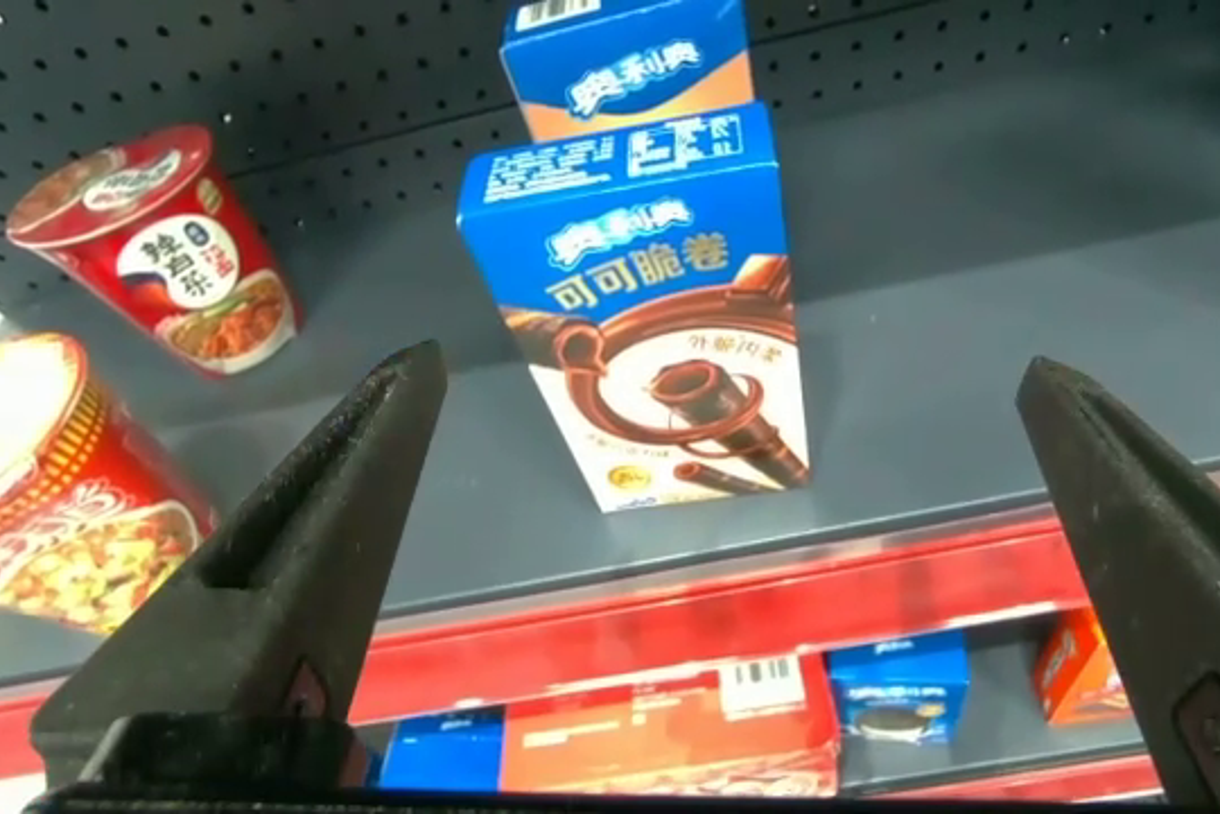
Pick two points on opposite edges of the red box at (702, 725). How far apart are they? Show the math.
Real span ≈ 23.2 cm
Opposite edges: (507, 725), (837, 725)
Apparent span = 837 - 507 = 330 px
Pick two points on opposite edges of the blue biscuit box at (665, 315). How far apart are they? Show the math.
Real span ≈ 8.2 cm
Opposite edges: (520, 343), (789, 292)
Apparent span = sqrt((789 - 520)^2 + (343 - 292)^2) = 274 px
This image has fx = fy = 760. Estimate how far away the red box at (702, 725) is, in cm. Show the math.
Depth = focal length * real span / apparent span = 760 * 23.2 / 330 = 53.4 cm
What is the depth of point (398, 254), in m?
0.459
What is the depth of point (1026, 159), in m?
0.409
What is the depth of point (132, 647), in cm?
7.3
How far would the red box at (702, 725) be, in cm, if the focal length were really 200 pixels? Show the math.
Depth = focal length * real span / apparent span = 200 * 23.2 / 330 = 14.1 cm
